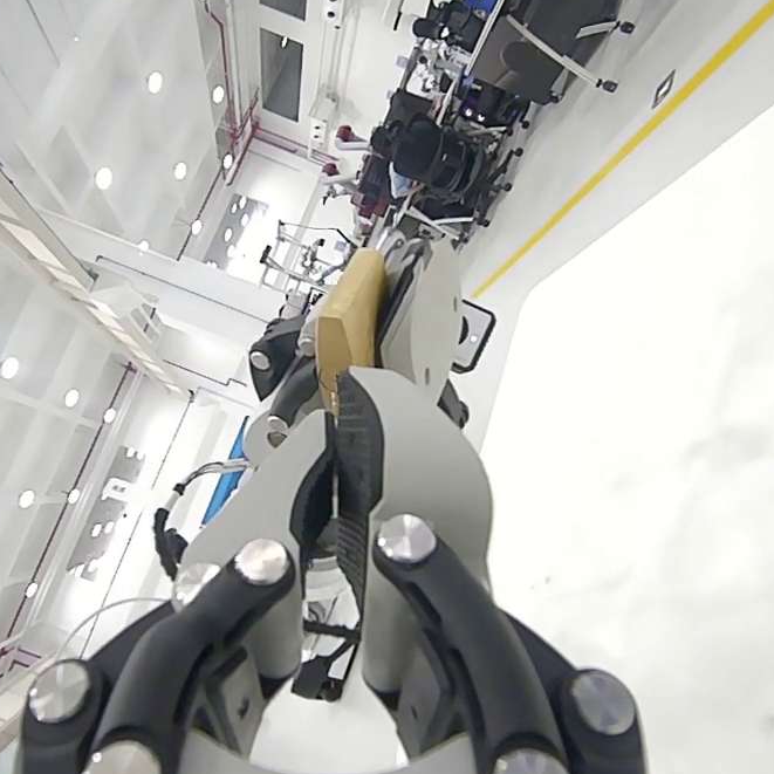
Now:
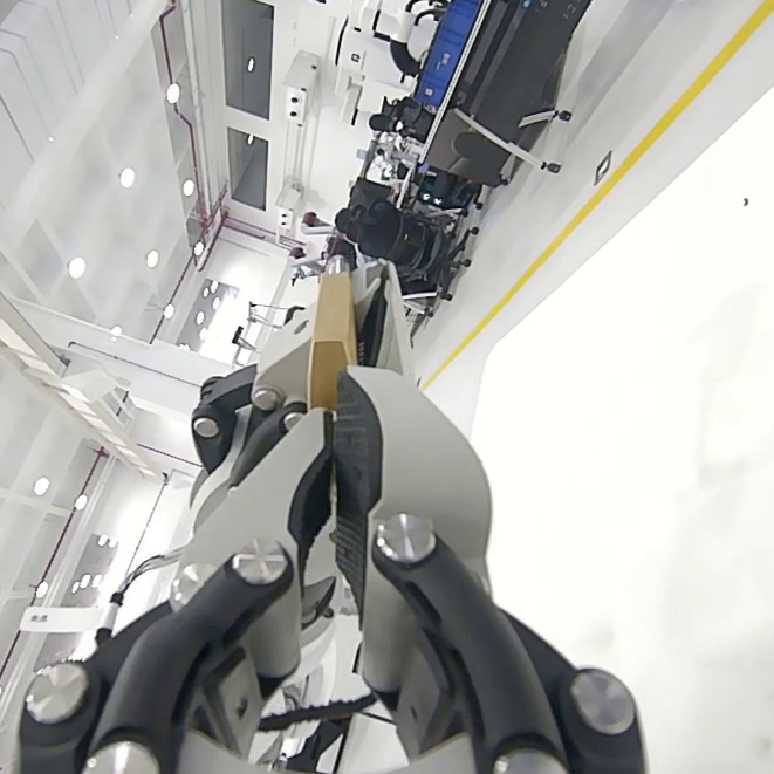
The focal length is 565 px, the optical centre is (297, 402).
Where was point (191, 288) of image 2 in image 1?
[219, 203]
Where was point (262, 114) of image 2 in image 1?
[298, 14]
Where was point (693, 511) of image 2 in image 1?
[727, 486]
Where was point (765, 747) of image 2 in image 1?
[768, 721]
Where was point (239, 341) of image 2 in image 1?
[267, 260]
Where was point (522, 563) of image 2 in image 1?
[546, 516]
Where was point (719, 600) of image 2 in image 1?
[741, 577]
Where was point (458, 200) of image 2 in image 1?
[503, 118]
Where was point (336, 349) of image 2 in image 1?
moved
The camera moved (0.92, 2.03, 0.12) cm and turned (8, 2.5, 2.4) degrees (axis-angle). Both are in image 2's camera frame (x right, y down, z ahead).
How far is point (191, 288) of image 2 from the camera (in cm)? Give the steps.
In image 1: (219, 203)
Lens distortion: small
With the camera's turn undone = (219, 203) rotated by (-8, -2.5, -2.4) degrees = (191, 291)
Parallax in y = 291 - 288 = 3 px, too small to triangulate
Depth by eye ~ 780.5 cm
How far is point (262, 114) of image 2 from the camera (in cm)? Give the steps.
In image 1: (298, 14)
Lens distortion: small
With the camera's turn undone = (298, 14) rotated by (-8, -2.5, -2.4) degrees = (261, 121)
Parallax in y = 121 - 114 = 7 px, too small to triangulate
Depth by eye ~ 707.5 cm
